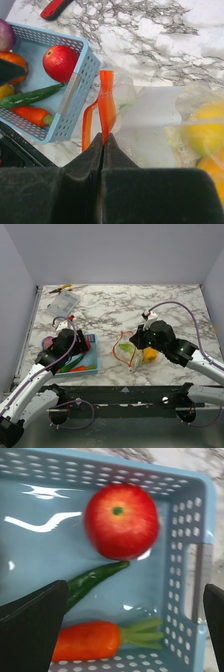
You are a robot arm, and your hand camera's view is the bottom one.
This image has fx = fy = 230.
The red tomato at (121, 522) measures 6.9 cm across.
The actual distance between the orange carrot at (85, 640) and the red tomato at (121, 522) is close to 12.9 cm.
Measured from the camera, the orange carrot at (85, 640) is 24.1 cm away.
